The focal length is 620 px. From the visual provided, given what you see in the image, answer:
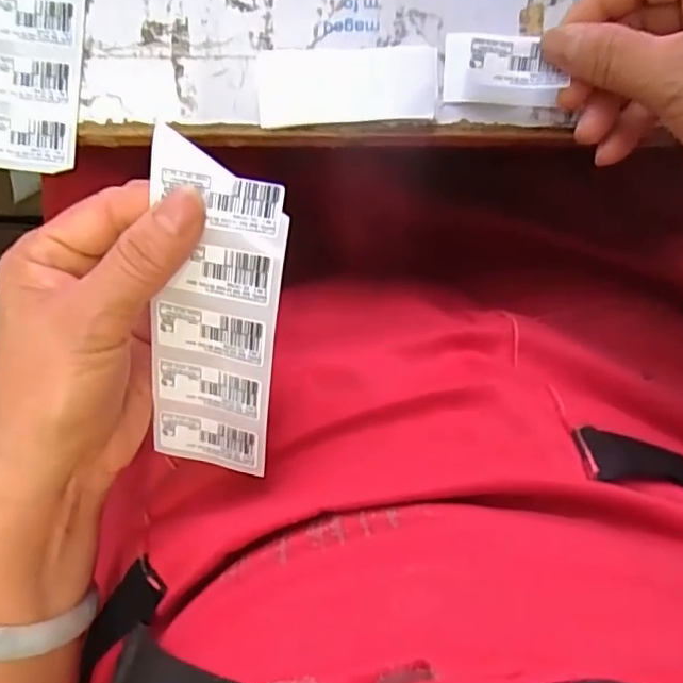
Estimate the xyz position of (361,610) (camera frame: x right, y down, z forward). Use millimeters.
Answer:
(7, 91, 211)

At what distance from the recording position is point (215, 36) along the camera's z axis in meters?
0.280

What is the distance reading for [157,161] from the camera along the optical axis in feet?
0.726

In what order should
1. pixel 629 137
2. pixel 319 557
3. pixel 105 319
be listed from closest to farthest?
pixel 105 319, pixel 319 557, pixel 629 137

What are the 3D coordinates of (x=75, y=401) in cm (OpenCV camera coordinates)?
(-9.2, 2.1, 21.3)

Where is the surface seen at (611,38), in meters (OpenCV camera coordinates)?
(0.105, -0.118, 0.242)

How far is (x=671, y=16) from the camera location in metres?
0.247

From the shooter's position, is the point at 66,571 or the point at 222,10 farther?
the point at 222,10

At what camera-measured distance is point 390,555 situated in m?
0.225

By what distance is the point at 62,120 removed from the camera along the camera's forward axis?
0.280m

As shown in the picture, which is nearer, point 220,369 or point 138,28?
point 220,369

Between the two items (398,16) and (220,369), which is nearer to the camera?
(220,369)

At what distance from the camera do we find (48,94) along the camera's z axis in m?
0.279

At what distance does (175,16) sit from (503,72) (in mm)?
148

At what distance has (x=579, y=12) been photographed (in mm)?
259

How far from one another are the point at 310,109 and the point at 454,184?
16.4 cm

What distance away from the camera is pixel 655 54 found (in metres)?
0.229

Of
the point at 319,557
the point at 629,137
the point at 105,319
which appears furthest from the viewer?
the point at 629,137

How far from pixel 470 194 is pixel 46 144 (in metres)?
0.256

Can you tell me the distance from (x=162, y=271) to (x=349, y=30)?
14.9 cm

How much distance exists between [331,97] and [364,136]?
2.4cm

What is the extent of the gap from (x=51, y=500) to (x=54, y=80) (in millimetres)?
183

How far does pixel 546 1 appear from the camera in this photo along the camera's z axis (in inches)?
11.15
